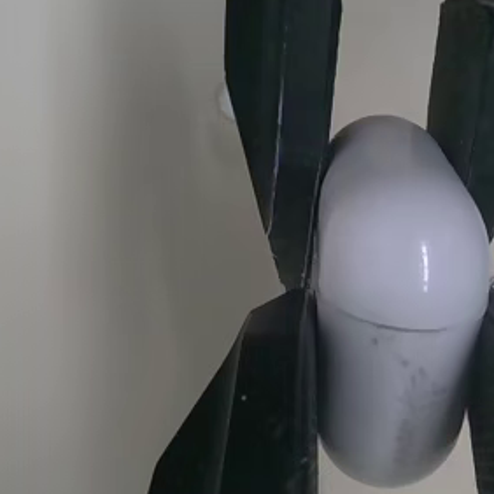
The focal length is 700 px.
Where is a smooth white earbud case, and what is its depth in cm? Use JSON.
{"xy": [395, 358], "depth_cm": 7.5}
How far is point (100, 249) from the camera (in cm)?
19.2
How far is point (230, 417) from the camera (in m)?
0.066
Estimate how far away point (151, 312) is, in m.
0.185
